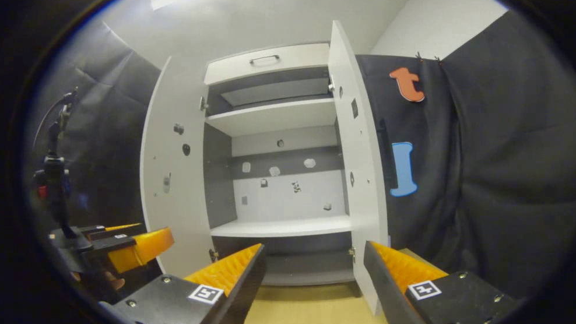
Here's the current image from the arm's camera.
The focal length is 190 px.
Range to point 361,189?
The depth is 35.2 centimeters.

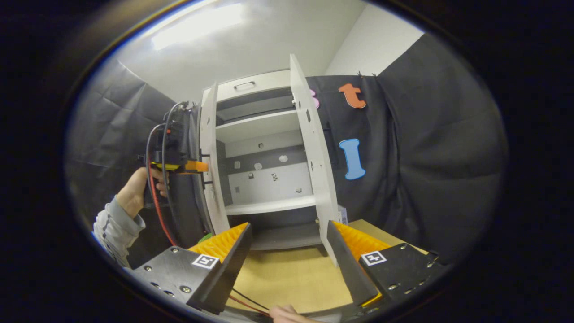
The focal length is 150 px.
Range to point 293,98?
The depth is 74.3 centimeters.

